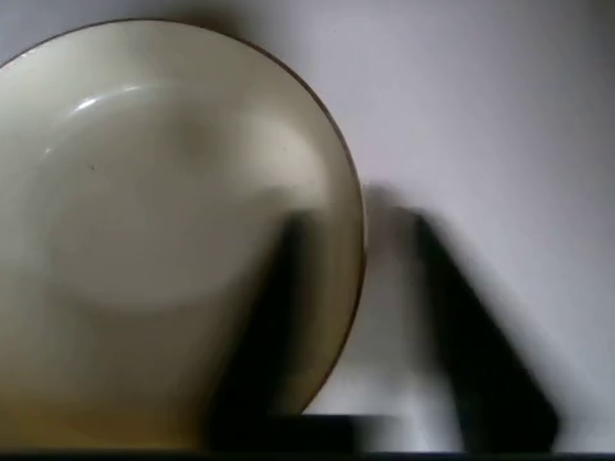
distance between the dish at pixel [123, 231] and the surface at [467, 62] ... 16.5 centimetres.
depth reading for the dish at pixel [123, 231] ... 17.9 centimetres.
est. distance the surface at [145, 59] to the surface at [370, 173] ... 10.3 centimetres.
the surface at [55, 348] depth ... 17.1 centimetres.
